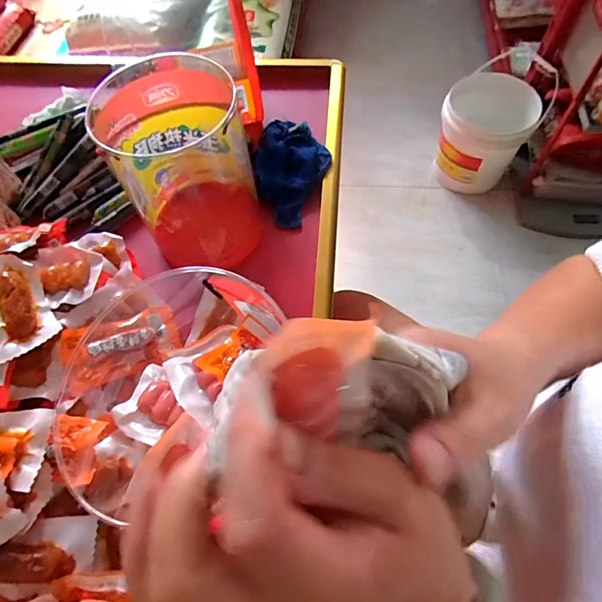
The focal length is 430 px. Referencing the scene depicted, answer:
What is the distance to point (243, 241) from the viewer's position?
52.2cm

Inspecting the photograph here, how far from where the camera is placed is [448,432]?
6.78 inches

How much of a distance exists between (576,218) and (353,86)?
2.994 feet

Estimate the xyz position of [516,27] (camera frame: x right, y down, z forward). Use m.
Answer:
(0.812, -1.033, 1.629)

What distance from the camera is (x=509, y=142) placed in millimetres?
1237

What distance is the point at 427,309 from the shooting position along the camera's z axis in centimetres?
127.7

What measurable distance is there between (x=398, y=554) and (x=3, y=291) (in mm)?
419

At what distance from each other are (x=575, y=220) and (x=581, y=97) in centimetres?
40.1

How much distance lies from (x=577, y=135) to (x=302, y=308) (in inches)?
45.61

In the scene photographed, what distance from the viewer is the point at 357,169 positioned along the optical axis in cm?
150.0

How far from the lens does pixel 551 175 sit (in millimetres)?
1301

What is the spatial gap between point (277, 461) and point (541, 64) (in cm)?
150.3

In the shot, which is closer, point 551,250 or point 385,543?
point 385,543

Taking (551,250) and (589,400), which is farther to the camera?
(551,250)

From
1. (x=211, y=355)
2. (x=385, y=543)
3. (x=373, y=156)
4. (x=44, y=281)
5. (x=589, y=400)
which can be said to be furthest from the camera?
(x=373, y=156)

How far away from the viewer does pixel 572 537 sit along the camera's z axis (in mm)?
238

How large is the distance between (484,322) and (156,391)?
107.1 centimetres

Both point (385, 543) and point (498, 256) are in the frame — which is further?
point (498, 256)

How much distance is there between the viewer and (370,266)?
1.358m

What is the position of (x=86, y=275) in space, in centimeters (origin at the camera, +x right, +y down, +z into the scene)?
(-22.0, -2.7, 43.3)

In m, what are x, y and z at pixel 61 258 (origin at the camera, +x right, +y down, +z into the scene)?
(-0.248, -0.043, 0.436)

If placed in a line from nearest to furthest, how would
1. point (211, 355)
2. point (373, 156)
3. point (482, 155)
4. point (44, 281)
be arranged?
point (211, 355)
point (44, 281)
point (482, 155)
point (373, 156)

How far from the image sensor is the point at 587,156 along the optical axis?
4.154 ft
